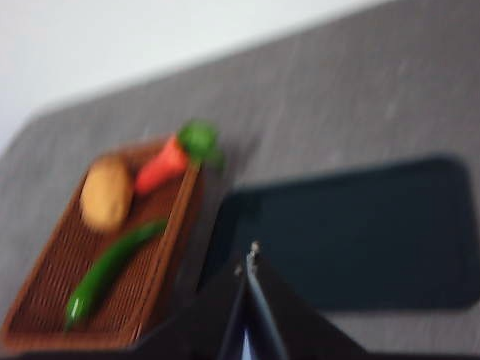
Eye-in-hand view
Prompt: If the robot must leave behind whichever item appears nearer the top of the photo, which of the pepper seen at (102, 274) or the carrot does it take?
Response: The pepper.

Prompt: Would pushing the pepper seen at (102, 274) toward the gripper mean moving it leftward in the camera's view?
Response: No.

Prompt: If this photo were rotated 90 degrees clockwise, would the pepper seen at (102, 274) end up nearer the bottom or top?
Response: Top.

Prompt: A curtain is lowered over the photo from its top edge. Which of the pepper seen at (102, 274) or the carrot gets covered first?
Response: The carrot.

